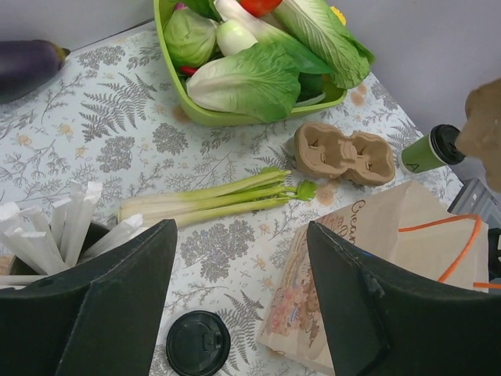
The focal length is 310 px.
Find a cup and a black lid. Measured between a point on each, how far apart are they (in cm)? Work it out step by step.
Cup: at (434, 152), depth ≈ 62.3 cm
Black lid: at (199, 341), depth ≈ 44.8 cm
Offset across the image ≈ 54.4 cm
Depth offset = 62.3 - 44.8 = 17.5 cm
Total distance = √(offset across the image² + depth offset²) = √(54.4² + 17.5²) = 57.1 cm
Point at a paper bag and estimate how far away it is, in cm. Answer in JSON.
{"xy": [425, 252], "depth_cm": 33.8}
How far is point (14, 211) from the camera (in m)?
0.247
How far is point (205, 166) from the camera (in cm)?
54.4
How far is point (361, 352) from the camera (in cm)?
8.2
